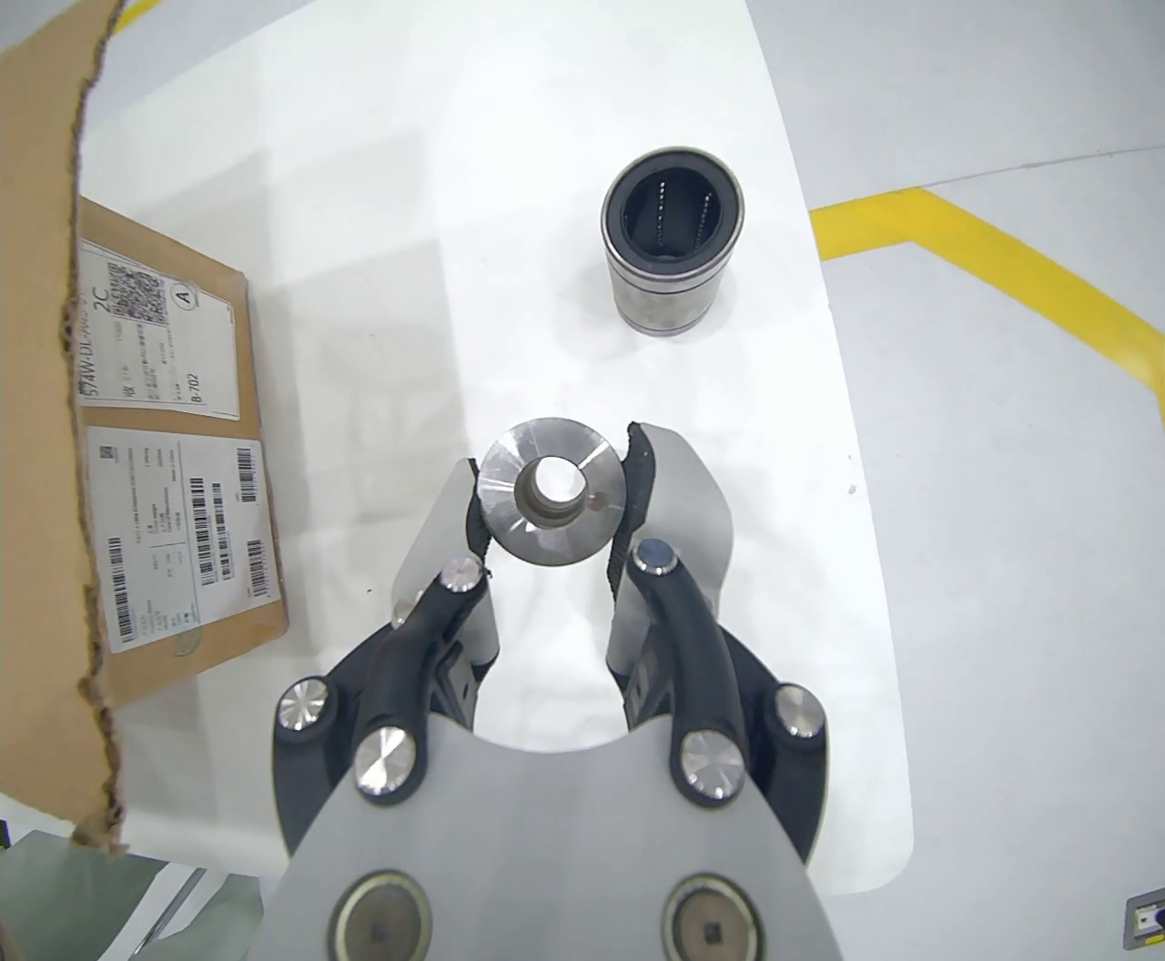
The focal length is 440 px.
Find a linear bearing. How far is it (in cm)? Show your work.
Pixel: (673, 273)
Endpoints: (601, 213), (726, 262)
Size in pixels = sqrt((726 - 601)^2 + (262 - 213)^2) = 134 px
True size: about 5.0 cm
Distance = focal length * true size / size in pixels = 440 * 5.0 / 134 = 16.4 cm
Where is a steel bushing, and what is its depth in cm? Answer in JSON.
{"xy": [587, 459], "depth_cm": 10.7}
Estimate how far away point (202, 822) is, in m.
0.280
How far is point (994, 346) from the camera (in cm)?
65.3
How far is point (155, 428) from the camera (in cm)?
20.4
